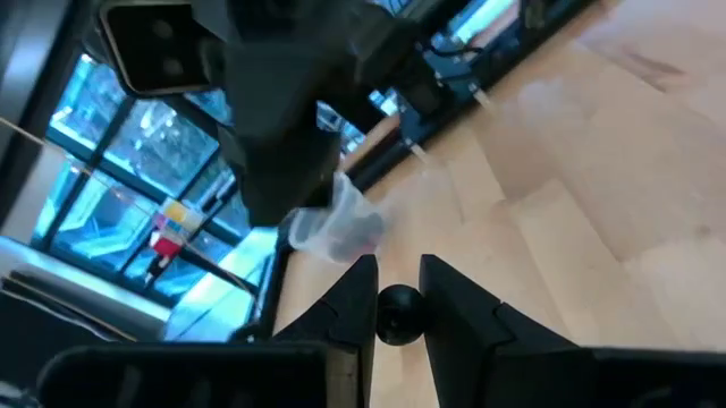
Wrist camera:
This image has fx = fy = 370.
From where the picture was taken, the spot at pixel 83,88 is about 288.3cm away.
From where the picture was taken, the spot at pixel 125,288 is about 406.1cm away.
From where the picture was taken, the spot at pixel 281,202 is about 14.0cm away.
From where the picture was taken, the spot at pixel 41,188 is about 332.8cm away.
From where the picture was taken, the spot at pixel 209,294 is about 374.4cm away.
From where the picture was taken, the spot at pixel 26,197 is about 335.5cm away.
